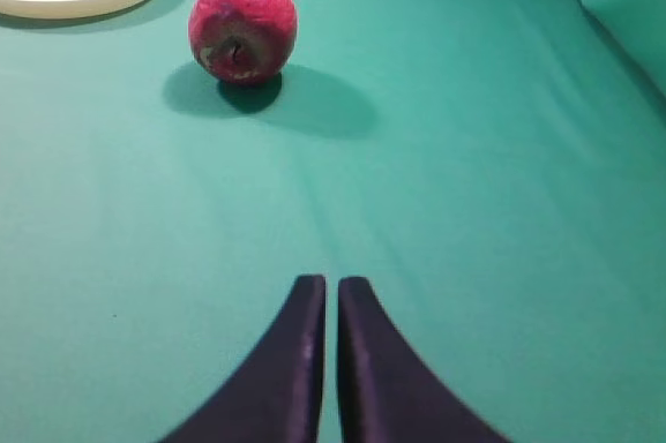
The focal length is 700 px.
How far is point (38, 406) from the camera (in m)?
0.278
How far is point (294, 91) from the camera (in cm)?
49.9
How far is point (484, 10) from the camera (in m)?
0.657
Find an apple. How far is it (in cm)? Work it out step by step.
Location: (241, 25)
Endpoints: (188, 27), (297, 27)
Size in pixels = 297 − 188 = 109 px
True size ≈ 7.0 cm
Depth = focal length × true size ÷ size in pixels = 700 × 7.0 ÷ 109 = 45.0 cm
